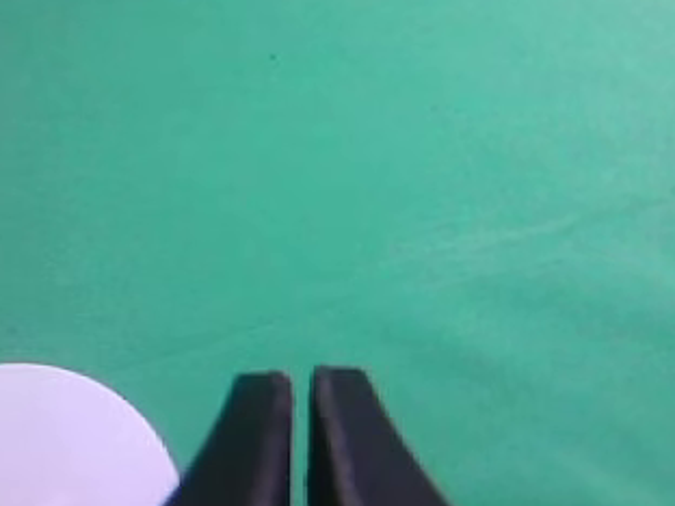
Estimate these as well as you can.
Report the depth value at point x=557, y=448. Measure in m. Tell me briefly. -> Point x=557, y=448 is at a depth of 0.374 m.
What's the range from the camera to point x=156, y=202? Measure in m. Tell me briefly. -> From the viewpoint of this photo, point x=156, y=202 is 0.407 m away.
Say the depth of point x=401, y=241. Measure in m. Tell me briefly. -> From the lens, point x=401, y=241 is about 0.403 m away.
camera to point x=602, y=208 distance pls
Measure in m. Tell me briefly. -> The range from the camera to point x=602, y=208 is 0.411 m.
